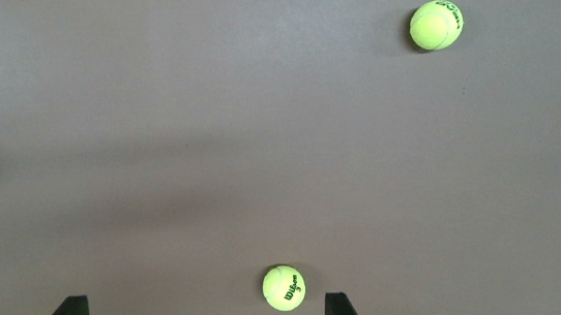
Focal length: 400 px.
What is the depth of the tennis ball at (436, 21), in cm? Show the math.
Real size: about 6.5 cm
Edge pixels: (436, 0), (436, 49)
Size in pixels = 49 - 0 = 49 px
Depth = focal length * real size / size in pixels = 400 * 6.5 / 49 = 53.1 cm
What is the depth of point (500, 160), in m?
0.627
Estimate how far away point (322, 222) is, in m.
0.655
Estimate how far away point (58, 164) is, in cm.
64.6
